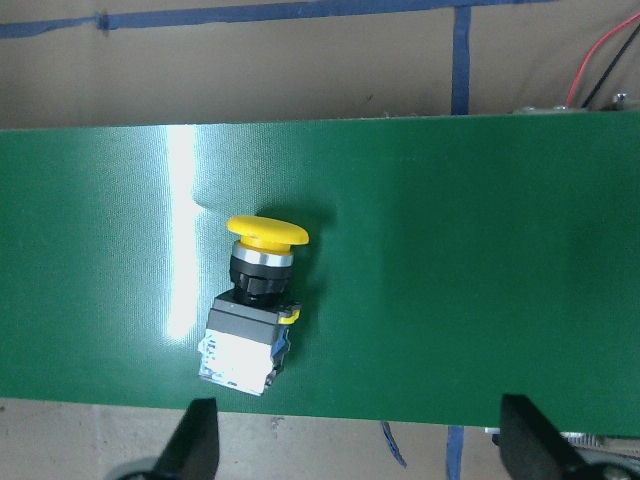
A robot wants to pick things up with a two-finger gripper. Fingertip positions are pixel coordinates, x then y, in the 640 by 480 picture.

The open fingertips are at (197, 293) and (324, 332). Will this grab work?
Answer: Yes

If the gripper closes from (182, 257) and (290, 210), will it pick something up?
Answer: No

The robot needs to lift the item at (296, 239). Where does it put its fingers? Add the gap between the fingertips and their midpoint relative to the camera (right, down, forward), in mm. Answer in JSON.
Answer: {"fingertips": [[209, 283], [319, 309]], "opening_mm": 57, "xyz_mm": [-29, 28, 230]}

